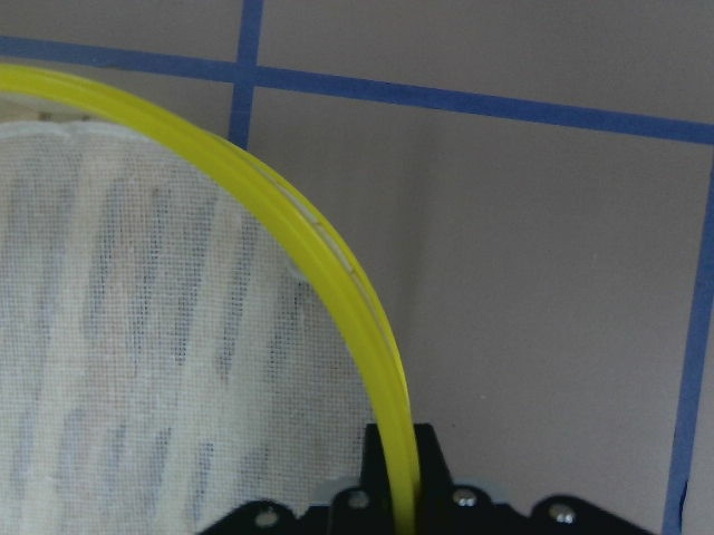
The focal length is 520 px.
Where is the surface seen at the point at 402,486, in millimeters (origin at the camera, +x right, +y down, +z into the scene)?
(9, 53, 122)

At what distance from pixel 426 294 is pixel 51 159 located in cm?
17.0

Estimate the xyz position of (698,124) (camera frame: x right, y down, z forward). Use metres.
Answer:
(0.164, -0.069, 0.251)

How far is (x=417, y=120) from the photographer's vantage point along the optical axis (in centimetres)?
25.4

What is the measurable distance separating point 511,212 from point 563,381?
8.8 cm

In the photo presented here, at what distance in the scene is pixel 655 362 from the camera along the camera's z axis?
255 mm

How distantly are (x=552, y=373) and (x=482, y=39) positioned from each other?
0.169 metres

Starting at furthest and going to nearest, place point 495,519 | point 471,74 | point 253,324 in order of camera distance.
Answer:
point 471,74
point 253,324
point 495,519

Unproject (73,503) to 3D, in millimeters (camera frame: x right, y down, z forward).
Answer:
(-109, 90, 192)

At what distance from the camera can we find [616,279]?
0.254 metres

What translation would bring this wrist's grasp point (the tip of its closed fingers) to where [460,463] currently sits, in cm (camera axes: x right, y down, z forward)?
(3.8, 4.0, 10.0)

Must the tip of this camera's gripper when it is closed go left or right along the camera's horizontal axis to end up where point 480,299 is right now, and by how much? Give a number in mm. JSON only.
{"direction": "right", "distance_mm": 47}

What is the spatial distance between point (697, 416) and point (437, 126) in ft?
0.635

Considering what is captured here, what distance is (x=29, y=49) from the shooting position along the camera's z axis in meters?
0.260

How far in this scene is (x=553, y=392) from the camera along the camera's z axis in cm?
25.7

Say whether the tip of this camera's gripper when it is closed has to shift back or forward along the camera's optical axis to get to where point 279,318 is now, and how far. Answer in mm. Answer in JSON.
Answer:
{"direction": "forward", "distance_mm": 25}

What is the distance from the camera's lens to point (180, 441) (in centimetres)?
18.9

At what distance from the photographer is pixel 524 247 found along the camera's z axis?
25.5 cm

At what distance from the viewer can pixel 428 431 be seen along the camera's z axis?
0.151m

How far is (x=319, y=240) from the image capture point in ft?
0.412

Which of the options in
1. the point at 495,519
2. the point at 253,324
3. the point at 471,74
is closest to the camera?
the point at 495,519

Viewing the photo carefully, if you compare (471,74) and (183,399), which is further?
(471,74)

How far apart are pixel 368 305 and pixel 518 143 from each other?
0.527ft

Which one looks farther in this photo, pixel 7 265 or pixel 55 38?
pixel 55 38

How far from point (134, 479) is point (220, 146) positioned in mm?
137

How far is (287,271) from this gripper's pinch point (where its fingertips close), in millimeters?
72
